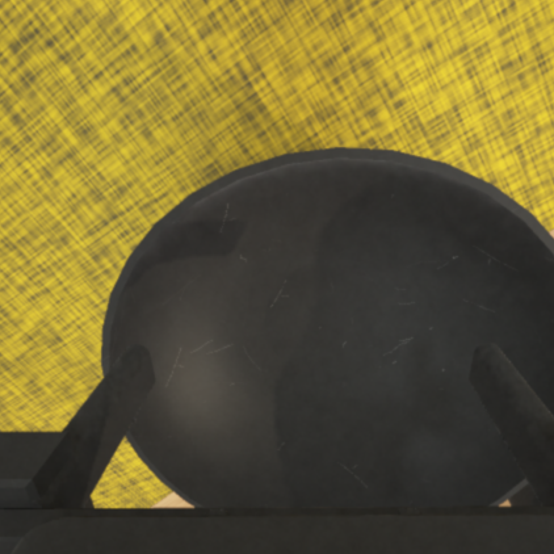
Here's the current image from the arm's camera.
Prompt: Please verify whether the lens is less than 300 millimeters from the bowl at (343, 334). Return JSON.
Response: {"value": true}

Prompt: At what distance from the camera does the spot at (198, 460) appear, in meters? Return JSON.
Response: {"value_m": 0.178}

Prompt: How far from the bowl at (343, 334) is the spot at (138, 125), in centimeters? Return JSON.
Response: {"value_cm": 13.3}

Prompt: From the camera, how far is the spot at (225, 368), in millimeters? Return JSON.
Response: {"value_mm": 189}

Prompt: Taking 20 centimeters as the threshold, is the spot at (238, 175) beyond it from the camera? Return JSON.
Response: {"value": false}

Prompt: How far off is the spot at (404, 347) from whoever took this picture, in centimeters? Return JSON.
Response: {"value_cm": 18.1}

